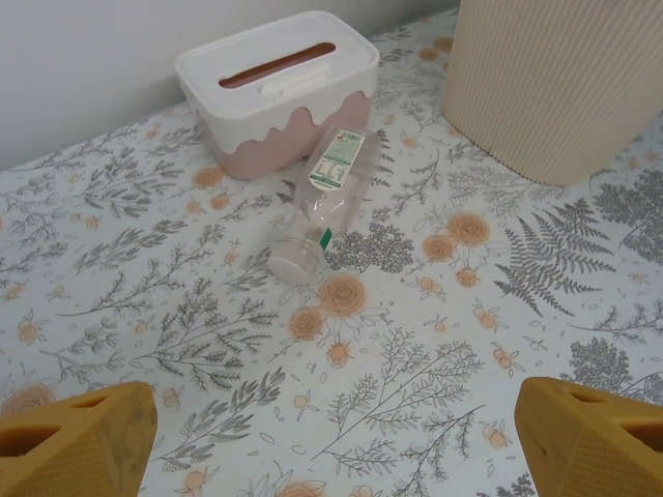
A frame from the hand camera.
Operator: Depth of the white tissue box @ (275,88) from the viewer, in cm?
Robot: 38.5 centimetres or so.
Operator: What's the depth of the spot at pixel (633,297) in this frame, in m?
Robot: I'd say 0.368 metres.
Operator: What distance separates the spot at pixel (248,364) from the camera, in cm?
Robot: About 33.0 centimetres from the camera.
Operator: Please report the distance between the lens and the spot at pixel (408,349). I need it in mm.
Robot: Estimated at 339 millimetres.
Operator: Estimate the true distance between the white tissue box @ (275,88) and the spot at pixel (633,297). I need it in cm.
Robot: Roughly 38.4 centimetres in a straight line.
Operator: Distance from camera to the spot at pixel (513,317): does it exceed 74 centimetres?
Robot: no
